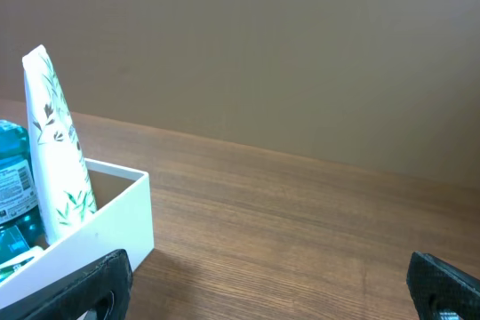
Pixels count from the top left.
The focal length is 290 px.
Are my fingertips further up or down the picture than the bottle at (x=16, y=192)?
down
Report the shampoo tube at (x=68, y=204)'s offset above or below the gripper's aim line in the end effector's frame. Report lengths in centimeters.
8 centimeters down
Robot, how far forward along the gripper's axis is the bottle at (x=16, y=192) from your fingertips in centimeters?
18 centimeters
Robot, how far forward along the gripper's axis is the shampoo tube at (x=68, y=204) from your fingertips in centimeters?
15 centimeters
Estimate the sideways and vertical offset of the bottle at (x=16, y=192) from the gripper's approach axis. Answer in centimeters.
27 centimeters to the left; 8 centimeters down
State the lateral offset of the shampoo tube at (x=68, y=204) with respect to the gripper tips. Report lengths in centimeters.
19 centimeters to the left
